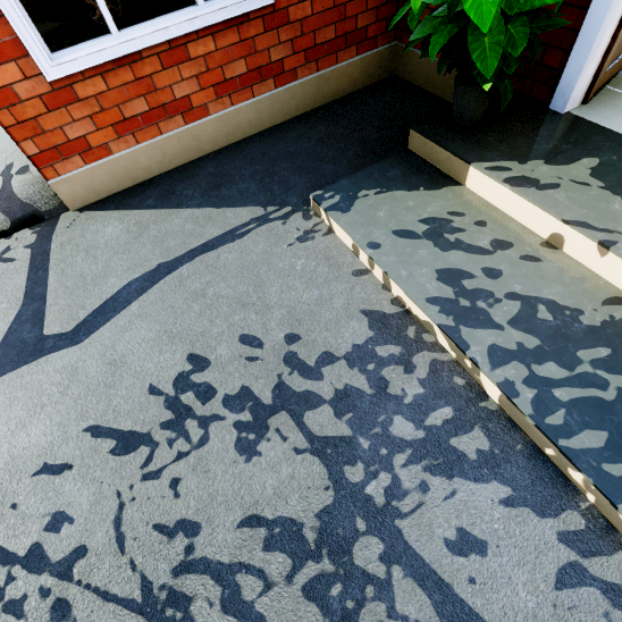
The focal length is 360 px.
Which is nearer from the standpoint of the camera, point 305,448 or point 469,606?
point 469,606

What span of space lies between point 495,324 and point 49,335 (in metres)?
3.06

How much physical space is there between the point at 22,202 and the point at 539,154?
451 centimetres

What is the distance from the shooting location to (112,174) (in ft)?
11.4

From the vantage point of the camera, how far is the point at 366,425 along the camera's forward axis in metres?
2.03

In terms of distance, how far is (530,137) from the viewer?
2.74 meters

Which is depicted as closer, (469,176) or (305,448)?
(305,448)

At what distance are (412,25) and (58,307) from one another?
128 inches

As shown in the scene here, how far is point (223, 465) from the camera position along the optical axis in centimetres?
200

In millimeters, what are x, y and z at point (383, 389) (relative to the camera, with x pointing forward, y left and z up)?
(2136, -417, -458)

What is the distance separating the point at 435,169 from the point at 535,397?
76.5 inches

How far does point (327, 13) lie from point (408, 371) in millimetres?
3501

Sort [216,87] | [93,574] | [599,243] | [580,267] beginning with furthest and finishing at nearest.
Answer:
[216,87] > [580,267] > [599,243] > [93,574]

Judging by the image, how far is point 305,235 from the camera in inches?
116

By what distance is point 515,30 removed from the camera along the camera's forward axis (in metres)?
1.99

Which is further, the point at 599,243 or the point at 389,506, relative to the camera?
the point at 599,243

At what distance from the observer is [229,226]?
3.11 meters

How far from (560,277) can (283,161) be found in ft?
8.40

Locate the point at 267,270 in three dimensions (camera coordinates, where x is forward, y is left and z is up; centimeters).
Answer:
(277, 34, 31)

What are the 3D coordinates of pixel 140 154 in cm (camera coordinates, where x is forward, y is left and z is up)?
(348, 167, 153)

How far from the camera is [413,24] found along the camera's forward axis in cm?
233

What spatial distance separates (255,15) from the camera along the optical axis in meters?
3.17

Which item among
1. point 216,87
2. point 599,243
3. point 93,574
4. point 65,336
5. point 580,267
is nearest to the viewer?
point 93,574
